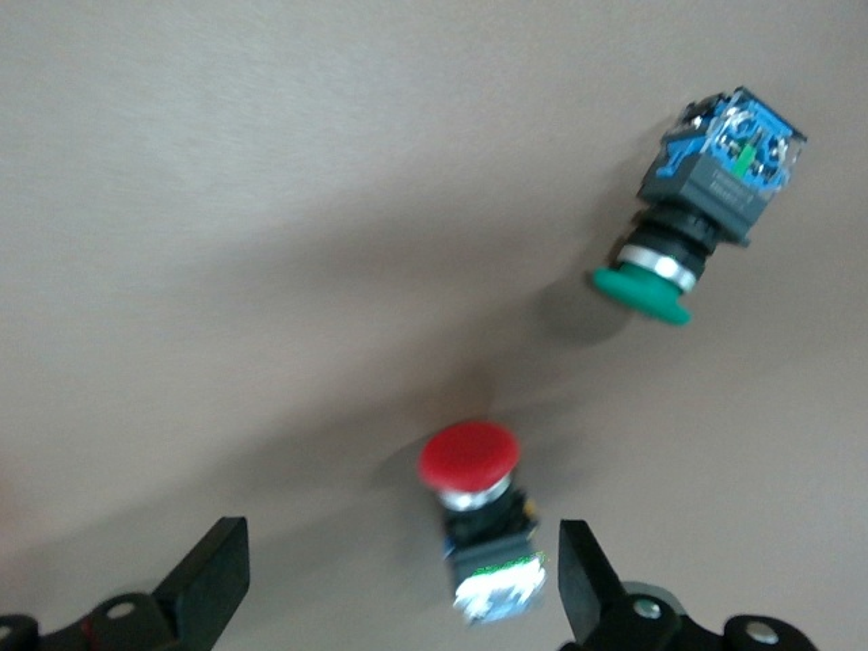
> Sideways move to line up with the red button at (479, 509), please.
right by 1.0 in
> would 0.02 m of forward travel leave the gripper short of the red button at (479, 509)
yes
